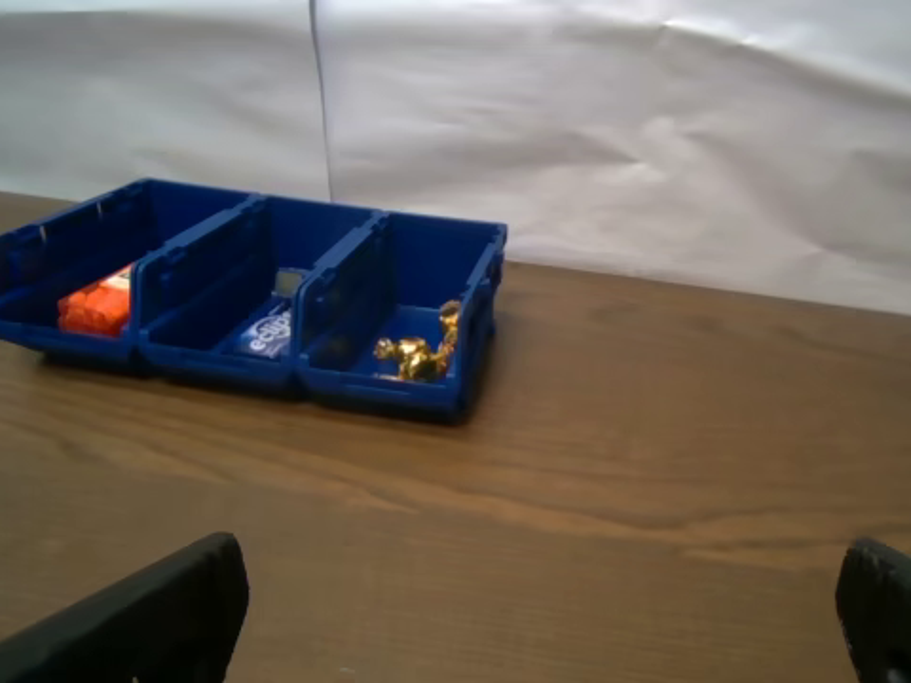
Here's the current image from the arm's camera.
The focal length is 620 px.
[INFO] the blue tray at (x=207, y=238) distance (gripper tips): 400 millimeters
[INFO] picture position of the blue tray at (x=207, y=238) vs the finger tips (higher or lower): higher
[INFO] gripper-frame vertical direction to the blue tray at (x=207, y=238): down
